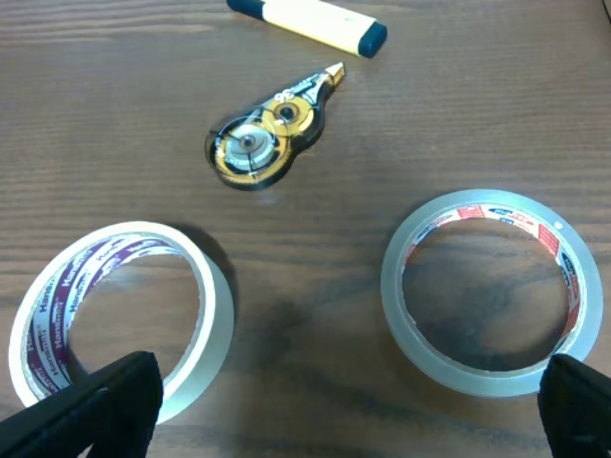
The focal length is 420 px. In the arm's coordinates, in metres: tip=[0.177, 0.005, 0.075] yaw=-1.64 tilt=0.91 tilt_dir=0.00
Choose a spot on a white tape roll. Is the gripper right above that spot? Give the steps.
White tape roll: at (124, 242)
Where the gripper would land: (362, 399)
Gap right in the picture ≈ -0.114 m
Gap up in the picture ≈ 0.068 m
Picture right, in the arm's axes = (cos(yaw), sin(yaw)) = (cos(-1.64), sin(-1.64)) = (-0.069, -0.998)
Picture up, in the arm's axes = (-sin(yaw), cos(yaw)) = (0.998, -0.069)
Move = gap right × picture right + gap up × picture up = -0.114 × (-0.069, -0.998) + 0.068 × (0.998, -0.069) = (0.076, 0.109) m
Target = tip + move = (0.177, 0.005) + (0.076, 0.109) = (0.253, 0.114) m
Distance to move = √(0.076² + 0.109²) = 0.133 m
Lined up (within 0.02 m)? 0.133 ≥ 0.02, so no
